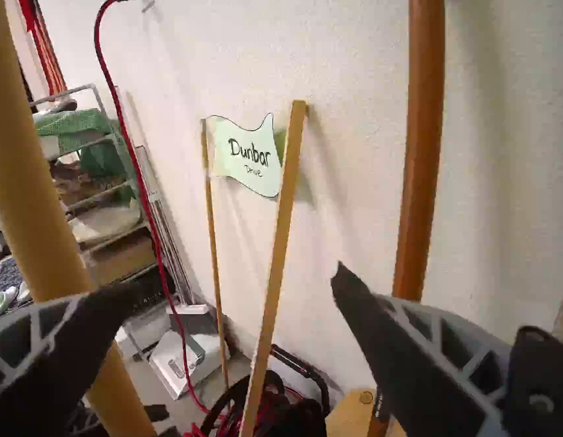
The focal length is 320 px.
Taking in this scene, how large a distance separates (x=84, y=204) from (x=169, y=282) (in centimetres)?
47.0

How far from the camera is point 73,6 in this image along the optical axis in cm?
93.1

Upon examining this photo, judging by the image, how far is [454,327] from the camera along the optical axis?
8.2cm

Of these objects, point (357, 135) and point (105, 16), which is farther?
point (105, 16)

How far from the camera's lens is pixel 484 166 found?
0.339 metres

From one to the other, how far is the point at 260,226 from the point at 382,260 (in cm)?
27.4

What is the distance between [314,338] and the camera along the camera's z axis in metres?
0.729

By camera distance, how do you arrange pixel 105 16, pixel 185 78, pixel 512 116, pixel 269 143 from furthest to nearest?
pixel 105 16
pixel 185 78
pixel 269 143
pixel 512 116

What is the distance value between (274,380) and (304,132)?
68.8cm

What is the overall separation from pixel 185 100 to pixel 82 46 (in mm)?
727

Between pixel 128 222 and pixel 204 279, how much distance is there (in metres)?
0.385

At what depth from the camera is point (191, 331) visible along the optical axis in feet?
4.033

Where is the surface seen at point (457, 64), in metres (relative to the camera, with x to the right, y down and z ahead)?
(0.182, -0.154, 0.311)

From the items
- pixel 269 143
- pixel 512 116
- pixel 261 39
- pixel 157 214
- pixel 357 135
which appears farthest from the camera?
pixel 157 214

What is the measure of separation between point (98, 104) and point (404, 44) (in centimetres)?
104.8

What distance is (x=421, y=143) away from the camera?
0.974 ft

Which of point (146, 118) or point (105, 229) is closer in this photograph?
point (146, 118)

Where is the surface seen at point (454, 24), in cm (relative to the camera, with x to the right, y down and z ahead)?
(17.5, -18.9, 29.5)

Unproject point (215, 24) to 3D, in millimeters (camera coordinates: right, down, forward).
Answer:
(-109, -341, 517)

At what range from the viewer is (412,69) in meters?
0.286

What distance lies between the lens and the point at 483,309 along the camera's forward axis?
0.408 meters

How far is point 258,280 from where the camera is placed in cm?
78.9

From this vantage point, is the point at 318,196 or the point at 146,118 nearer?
the point at 318,196
